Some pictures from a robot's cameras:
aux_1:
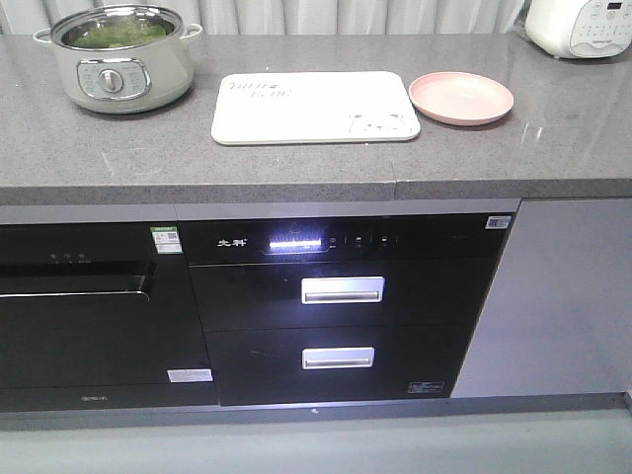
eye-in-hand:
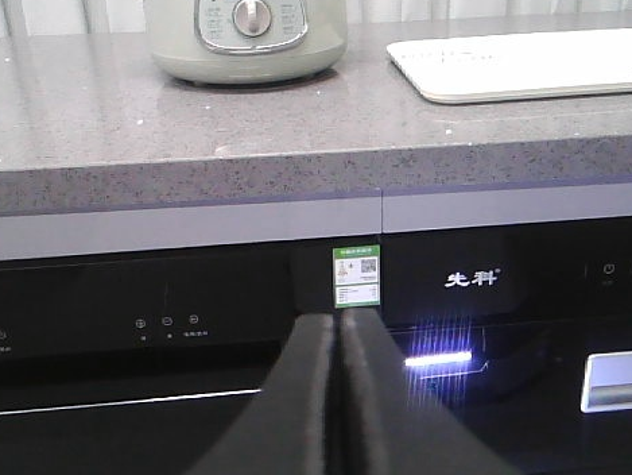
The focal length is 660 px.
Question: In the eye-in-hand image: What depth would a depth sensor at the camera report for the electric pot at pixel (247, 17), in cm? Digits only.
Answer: 67.8

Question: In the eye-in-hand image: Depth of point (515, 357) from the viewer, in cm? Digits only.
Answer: 65.1

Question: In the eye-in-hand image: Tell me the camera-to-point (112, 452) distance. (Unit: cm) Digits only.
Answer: 68.4

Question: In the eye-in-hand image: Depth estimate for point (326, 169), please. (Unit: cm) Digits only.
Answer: 55.2

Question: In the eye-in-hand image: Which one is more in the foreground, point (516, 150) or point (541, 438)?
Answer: point (516, 150)

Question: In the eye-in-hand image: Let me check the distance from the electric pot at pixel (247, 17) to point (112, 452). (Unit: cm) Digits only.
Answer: 45.5

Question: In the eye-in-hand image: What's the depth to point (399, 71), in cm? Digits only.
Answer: 79.1

